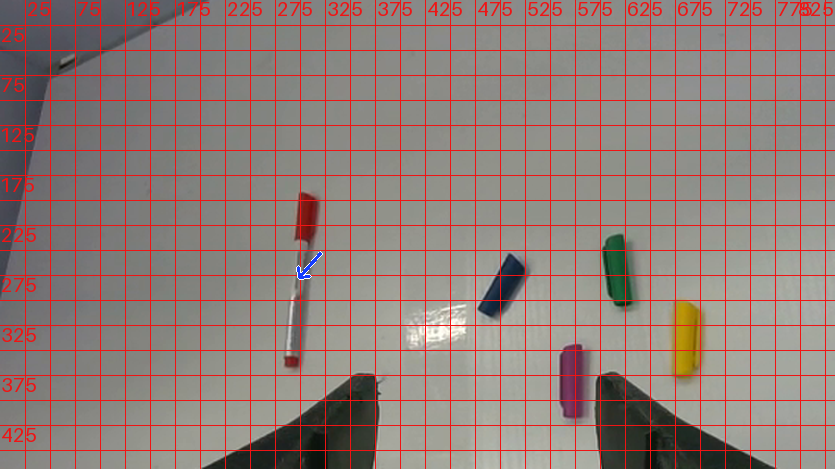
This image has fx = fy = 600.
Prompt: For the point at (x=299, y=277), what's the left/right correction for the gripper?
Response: 14.6 centimeters left, more or less.

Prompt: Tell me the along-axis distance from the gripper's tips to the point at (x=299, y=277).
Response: 23.6 centimeters forward.

